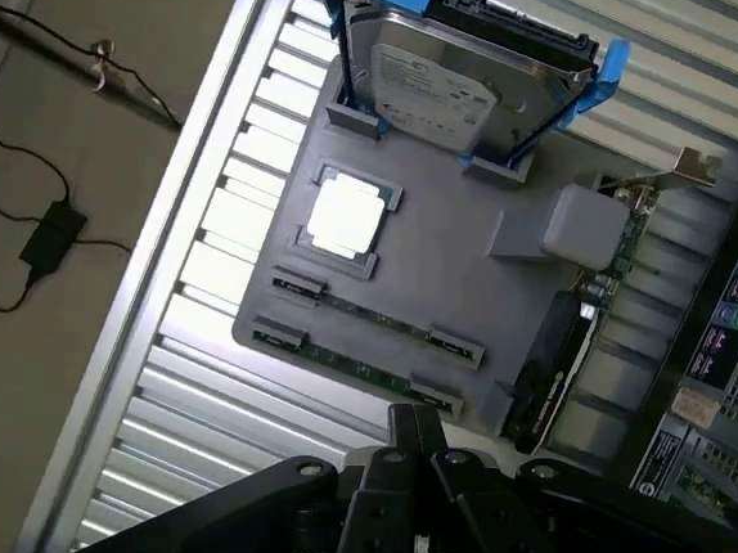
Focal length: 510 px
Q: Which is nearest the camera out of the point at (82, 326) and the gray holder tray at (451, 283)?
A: The gray holder tray at (451, 283)
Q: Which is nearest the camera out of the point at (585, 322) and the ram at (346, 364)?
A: The point at (585, 322)
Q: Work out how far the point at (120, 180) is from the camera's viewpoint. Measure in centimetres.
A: 122.9 centimetres
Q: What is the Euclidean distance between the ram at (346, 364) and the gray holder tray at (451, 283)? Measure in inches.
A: 3.5 inches
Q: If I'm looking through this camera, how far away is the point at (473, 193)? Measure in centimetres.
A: 33.4 centimetres
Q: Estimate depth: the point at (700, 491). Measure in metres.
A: 0.294 metres
